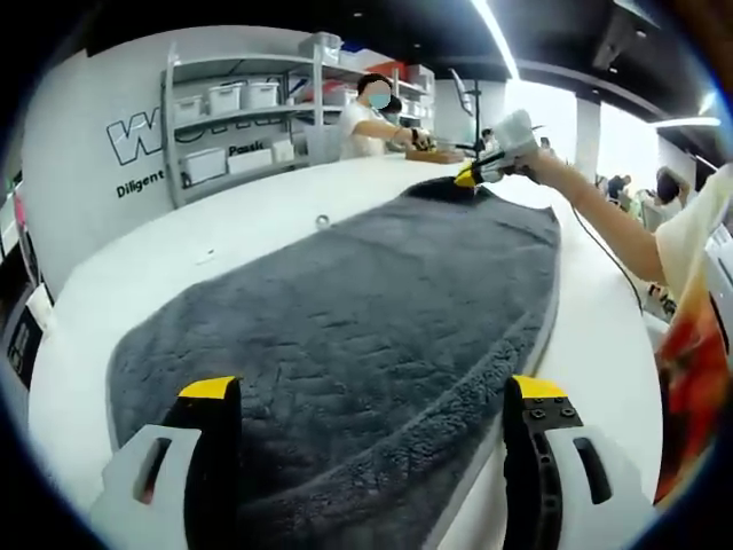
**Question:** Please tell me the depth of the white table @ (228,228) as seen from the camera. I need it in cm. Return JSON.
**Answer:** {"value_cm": 40.5}

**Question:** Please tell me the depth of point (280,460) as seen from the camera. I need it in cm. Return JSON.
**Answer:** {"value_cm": 9.4}

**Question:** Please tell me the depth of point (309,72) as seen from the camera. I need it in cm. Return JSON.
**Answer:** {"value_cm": 209.2}

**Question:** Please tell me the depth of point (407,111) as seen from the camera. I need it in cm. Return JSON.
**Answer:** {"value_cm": 332.8}

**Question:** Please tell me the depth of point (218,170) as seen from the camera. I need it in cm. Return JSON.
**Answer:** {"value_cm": 172.2}

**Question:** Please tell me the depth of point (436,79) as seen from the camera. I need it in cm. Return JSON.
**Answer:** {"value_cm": 408.2}

